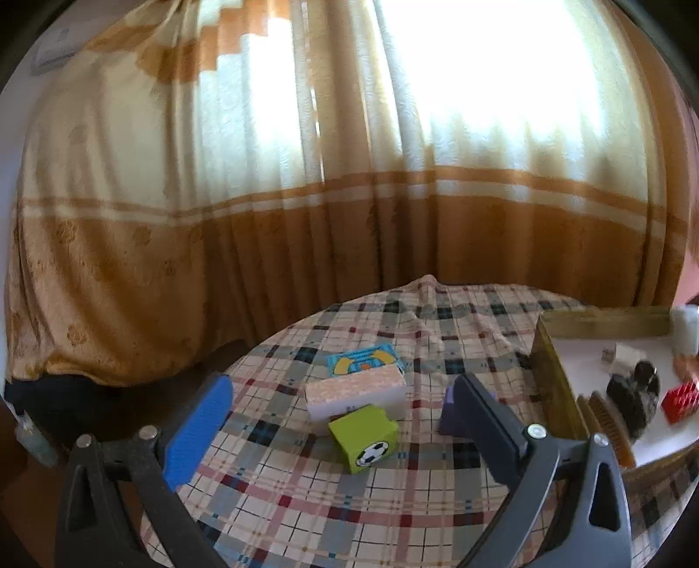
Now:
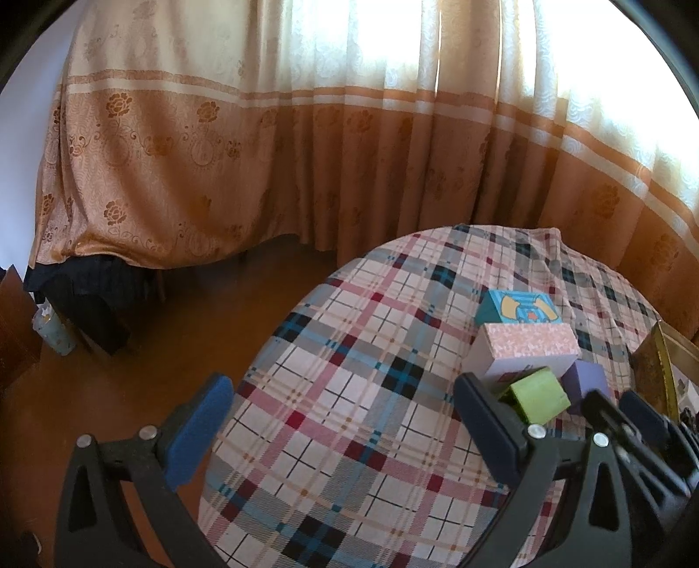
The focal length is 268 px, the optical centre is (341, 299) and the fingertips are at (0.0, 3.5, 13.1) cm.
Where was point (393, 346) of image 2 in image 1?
[257, 413]
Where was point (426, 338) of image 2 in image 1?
[283, 404]
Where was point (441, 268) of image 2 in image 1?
[304, 349]
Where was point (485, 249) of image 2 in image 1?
[351, 320]
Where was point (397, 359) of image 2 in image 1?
[260, 422]
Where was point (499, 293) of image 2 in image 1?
[336, 357]
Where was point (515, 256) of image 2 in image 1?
[381, 317]
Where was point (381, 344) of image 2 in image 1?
[248, 414]
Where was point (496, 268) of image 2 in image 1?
[359, 334]
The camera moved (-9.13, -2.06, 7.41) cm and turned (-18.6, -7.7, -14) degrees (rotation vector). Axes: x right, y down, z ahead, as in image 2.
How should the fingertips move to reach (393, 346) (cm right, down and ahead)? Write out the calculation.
Match in image 1: (257, 413)
Lens distortion: too large to triangulate
Depth by eye ~ 17.0 cm
Right of the camera = (x - centre x) * depth / focal length = (393 - 341) * 17.0 / 268 = 3.3 cm
Down from the camera = (y - centre y) * depth / focal length = (346 - 299) * 17.0 / 268 = 3.0 cm
From the fingertips = (right, down, depth) - fingertips = (3.3, 3.0, 17.0) - (0.0, 3.5, 13.1) = (3.3, -0.5, 3.9) cm
If I closed now, would that point be between the fingertips? no
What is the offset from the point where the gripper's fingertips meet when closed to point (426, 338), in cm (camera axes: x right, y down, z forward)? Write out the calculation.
Match in image 1: (283, 404)
Lens distortion: too large to triangulate
Depth by eye ~ 17.6 cm
Right of the camera ~ 5.8 cm
Down from the camera ~ 2.7 cm
From the fingertips = (right, down, depth) - fingertips = (5.8, 2.7, 17.6) - (0.0, 3.5, 13.1) = (5.8, -0.8, 4.5) cm
If I closed now, would that point be between the fingertips? no
